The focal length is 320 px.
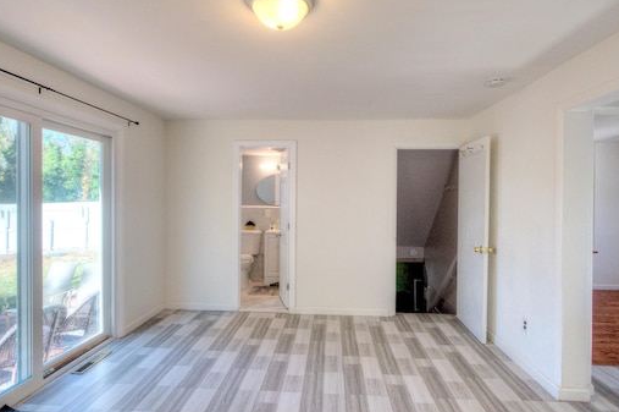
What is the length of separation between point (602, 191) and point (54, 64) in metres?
7.14

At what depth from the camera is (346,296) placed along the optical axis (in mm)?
3958

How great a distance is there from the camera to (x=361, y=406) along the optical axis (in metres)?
2.21

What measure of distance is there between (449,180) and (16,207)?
4.82m

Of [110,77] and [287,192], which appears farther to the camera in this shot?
[287,192]

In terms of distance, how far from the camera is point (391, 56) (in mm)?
2079

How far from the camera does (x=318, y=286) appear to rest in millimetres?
3970

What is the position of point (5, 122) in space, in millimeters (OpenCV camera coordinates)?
(-1995, -546, 2012)

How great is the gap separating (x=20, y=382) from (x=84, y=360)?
557 millimetres

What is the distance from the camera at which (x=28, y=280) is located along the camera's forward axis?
2172 millimetres

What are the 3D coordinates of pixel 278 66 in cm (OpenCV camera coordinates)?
(-22, -99, 224)

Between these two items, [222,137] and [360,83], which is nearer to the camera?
[360,83]

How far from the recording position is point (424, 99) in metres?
3.04

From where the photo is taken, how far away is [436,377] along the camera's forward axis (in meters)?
2.61

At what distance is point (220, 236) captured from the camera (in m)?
3.94

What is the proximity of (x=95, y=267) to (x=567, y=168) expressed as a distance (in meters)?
3.94

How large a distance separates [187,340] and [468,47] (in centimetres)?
335

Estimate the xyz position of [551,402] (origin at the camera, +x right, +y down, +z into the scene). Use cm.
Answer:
(165, 134, 232)

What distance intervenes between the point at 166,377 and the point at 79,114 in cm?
219

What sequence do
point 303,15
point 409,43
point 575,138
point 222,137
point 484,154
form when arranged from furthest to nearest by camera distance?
point 222,137 → point 484,154 → point 575,138 → point 409,43 → point 303,15

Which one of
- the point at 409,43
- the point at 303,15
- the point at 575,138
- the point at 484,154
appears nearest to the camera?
the point at 303,15

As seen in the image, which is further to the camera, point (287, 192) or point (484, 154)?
point (287, 192)

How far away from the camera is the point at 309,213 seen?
3950 millimetres
